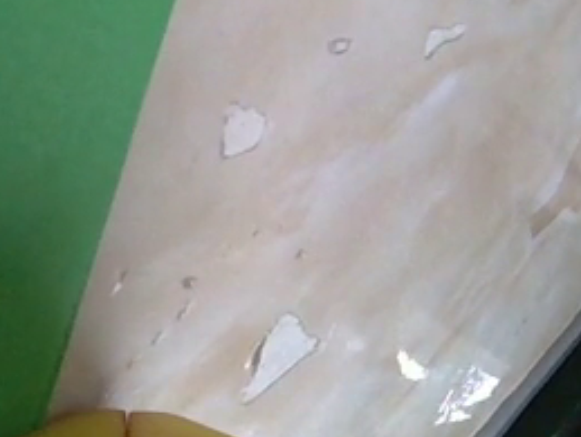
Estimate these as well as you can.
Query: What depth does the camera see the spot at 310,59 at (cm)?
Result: 9.4 centimetres.
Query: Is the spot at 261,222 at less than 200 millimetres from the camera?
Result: Yes.
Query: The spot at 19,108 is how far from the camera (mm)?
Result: 61 millimetres.
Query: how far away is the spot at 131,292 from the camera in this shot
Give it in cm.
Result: 8.7 centimetres.
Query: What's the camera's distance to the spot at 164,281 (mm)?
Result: 91 millimetres.
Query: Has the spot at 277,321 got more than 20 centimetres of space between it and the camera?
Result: No.
